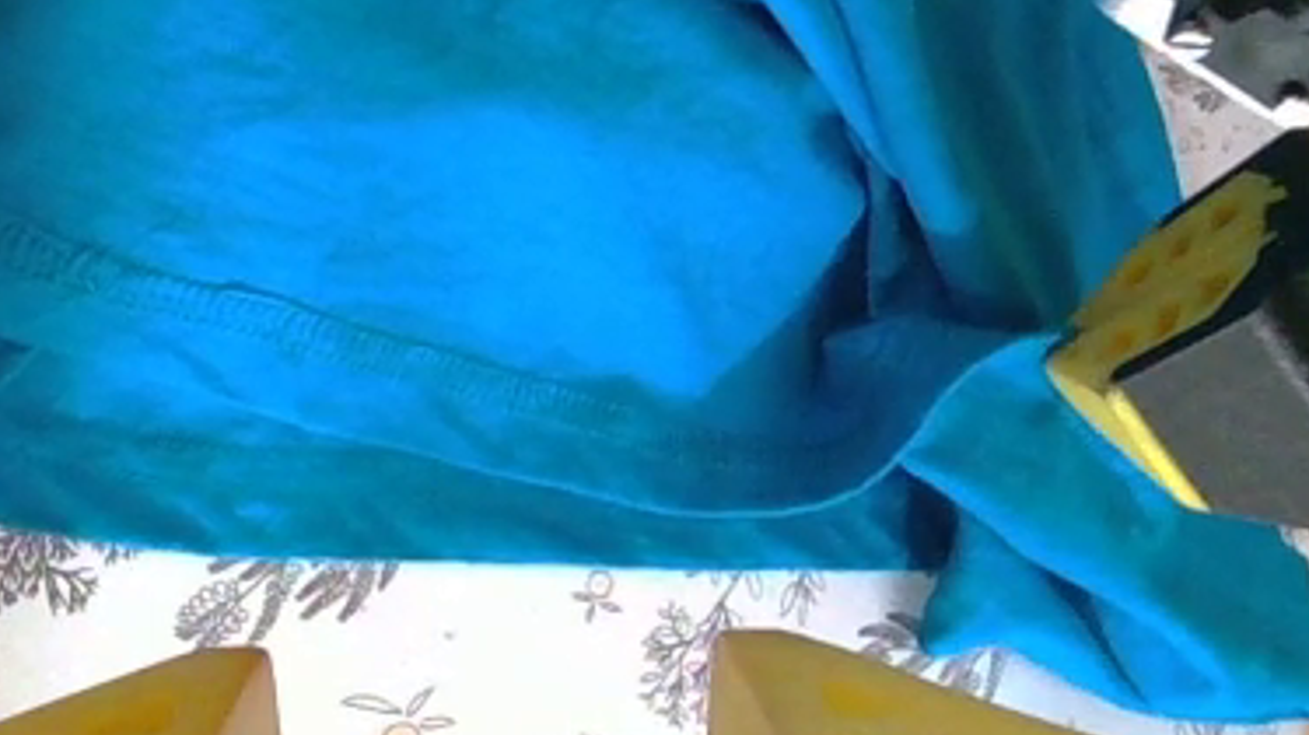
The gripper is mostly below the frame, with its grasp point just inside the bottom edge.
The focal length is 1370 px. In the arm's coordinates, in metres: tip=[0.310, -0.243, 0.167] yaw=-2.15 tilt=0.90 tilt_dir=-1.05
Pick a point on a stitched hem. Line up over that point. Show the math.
Stitched hem: at (250, 306)
Spot straight below the gripper: (36, 686)
Error right in the image ≈ 0.026 m
Error up in the image ≈ 0.061 m
Image right, in the arm's axes = (cos(yaw), sin(yaw)) = (cos(-2.15), sin(-2.15)) = (-0.547, -0.837)
Image up, in the arm's axes = (-sin(yaw), cos(yaw)) = (0.837, -0.547)
Move = error right × image right + error up × image up = 0.026 × (-0.547, -0.837) + 0.061 × (0.837, -0.547) = (0.037, -0.055) m
Target = tip + move = (0.310, -0.243) + (0.037, -0.055) = (0.347, -0.298) m
Distance to move = √(0.037² + (-0.055)²) = 0.066 m
Lined up before the move (within 0.02 m)? 0.066 ≥ 0.02, so no
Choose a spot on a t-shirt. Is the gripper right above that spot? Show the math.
T-shirt: at (390, 33)
Spot straight below the gripper: (36, 686)
Error right in the image ≈ 0.039 m
Error up in the image ≈ 0.104 m
Image right, in the arm's axes = (cos(yaw), sin(yaw)) = (cos(-2.15), sin(-2.15)) = (-0.547, -0.837)
Image up, in the arm's axes = (-sin(yaw), cos(yaw)) = (0.837, -0.547)
Move = error right × image right + error up × image up = 0.039 × (-0.547, -0.837) + 0.104 × (0.837, -0.547) = (0.066, -0.090) m
Target = tip + move = (0.310, -0.243) + (0.066, -0.090) = (0.376, -0.333) m
Distance to move = √(0.066² + (-0.090)²) = 0.112 m
Lined up (within 0.02 m)? 0.112 ≥ 0.02, so no
